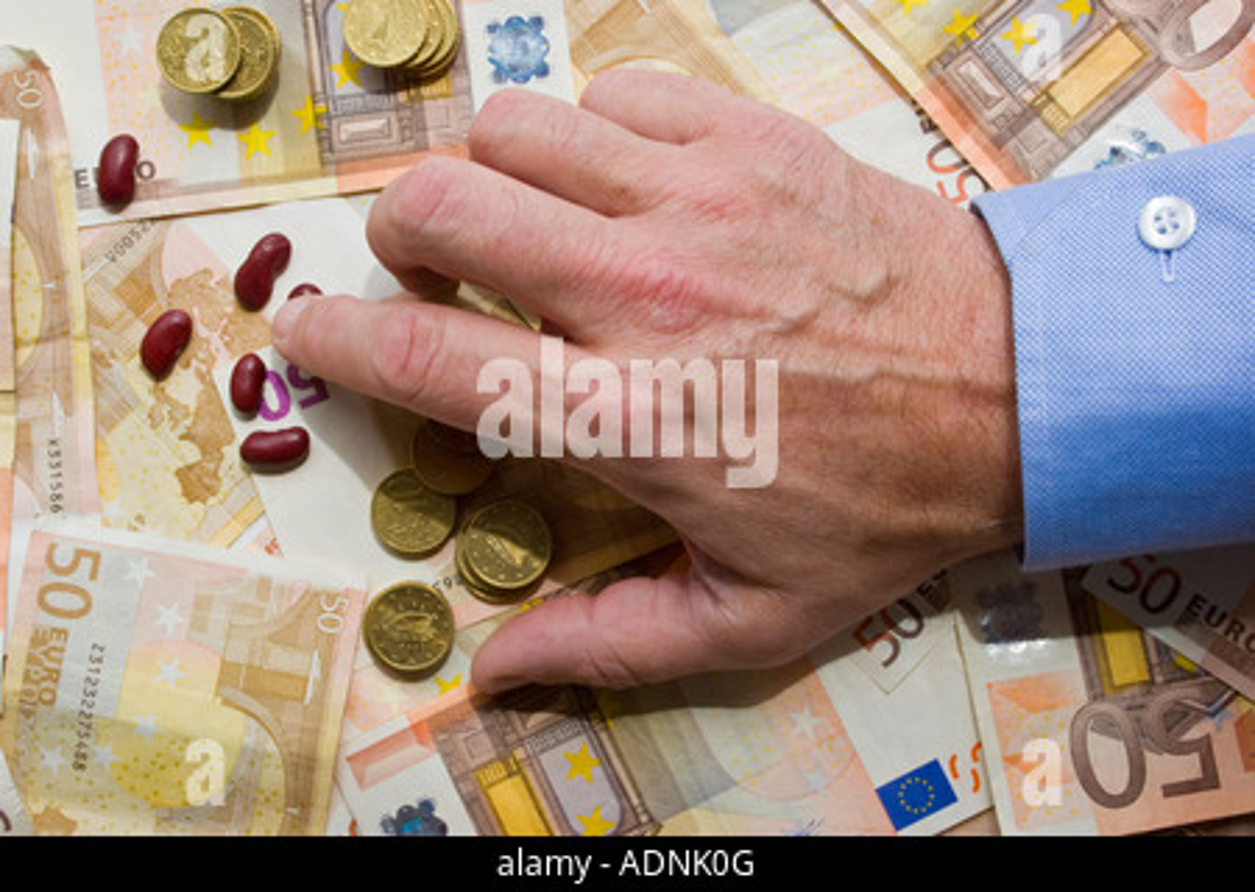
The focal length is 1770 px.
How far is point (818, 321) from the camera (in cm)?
34.2
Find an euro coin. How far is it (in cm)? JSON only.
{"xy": [506, 544], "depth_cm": 38.4}
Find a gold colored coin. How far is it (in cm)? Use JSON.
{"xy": [408, 628], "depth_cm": 38.5}
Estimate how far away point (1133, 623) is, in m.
0.39
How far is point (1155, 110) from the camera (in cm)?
39.6
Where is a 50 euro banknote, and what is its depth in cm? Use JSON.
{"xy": [679, 756], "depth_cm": 39.2}
